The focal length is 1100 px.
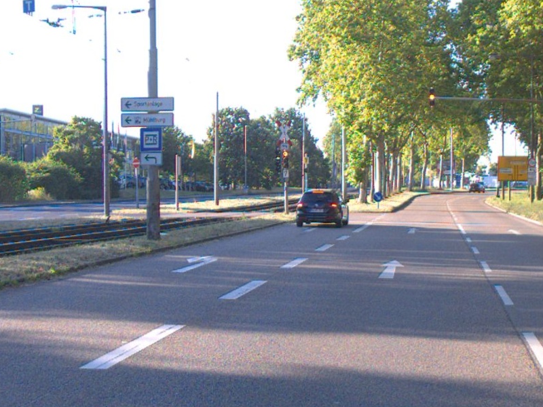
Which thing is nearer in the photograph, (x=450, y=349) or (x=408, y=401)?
(x=408, y=401)

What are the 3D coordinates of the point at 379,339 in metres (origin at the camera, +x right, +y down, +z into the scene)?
(1.09, 1.32, 11.17)

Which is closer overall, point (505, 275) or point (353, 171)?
point (505, 275)

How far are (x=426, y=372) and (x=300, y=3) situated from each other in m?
70.0

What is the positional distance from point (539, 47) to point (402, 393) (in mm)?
70653

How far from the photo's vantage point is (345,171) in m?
78.8

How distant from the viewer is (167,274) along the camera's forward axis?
62.2 feet

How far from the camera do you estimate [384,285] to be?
17.5m

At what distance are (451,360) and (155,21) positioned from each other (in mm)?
19965

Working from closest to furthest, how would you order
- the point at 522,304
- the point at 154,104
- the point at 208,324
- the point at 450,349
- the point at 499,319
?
the point at 450,349
the point at 208,324
the point at 499,319
the point at 522,304
the point at 154,104

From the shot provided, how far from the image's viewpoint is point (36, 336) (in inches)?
430

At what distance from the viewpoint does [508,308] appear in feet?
46.1

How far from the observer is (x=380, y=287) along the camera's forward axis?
1690 cm

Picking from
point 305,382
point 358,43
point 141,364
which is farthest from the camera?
point 358,43

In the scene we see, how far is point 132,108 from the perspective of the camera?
93.0 feet

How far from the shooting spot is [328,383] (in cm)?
861

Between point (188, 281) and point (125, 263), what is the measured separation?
13.4 feet

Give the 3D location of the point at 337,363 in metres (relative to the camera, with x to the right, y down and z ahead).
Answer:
(0.57, 1.32, 9.53)

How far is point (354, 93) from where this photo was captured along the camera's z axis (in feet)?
245

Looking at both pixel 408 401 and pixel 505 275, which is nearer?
pixel 408 401

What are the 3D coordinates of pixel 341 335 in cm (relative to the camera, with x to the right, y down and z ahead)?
(72, 130, 1133)

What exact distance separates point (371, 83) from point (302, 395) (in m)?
66.1

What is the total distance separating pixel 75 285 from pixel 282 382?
8514mm
